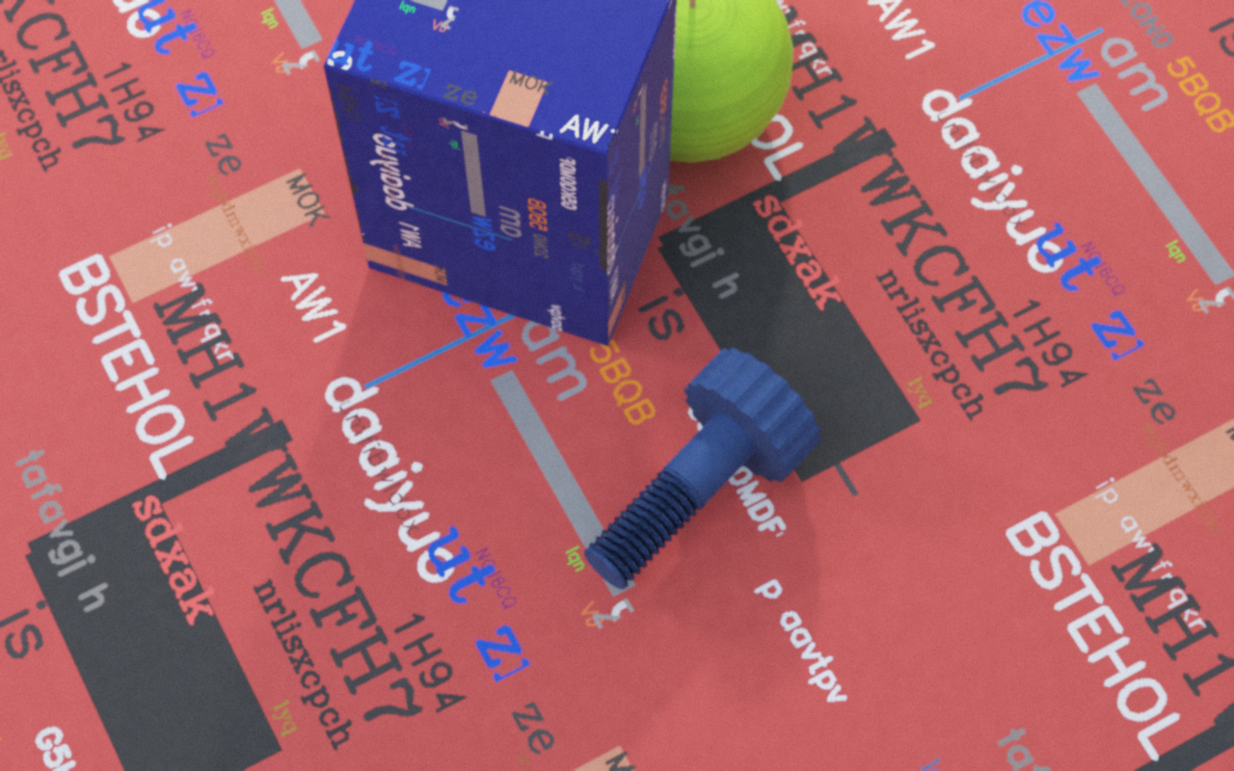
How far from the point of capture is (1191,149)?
2.822 ft

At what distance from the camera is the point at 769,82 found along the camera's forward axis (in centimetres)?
81.2

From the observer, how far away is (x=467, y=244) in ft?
2.59

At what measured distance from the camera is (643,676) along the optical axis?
30.56 inches

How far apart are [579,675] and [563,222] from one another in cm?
15.8

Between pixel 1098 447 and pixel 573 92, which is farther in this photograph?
pixel 1098 447

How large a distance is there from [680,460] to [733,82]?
139 mm

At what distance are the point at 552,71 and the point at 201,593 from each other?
0.751ft

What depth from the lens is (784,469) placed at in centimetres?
77.8

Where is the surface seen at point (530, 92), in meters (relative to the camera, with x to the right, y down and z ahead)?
(-0.027, -0.092, 0.703)

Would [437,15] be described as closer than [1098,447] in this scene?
Yes

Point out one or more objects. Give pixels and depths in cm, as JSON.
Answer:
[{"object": "box", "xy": [509, 147], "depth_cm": 71.3}]

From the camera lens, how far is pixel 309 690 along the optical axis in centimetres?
77.4

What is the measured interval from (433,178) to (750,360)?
0.13m

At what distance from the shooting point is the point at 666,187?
84.0 cm

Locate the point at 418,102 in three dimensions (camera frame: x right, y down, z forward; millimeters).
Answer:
(-63, -89, 707)

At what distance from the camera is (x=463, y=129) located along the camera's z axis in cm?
71.3

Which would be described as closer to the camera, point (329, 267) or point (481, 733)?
point (481, 733)
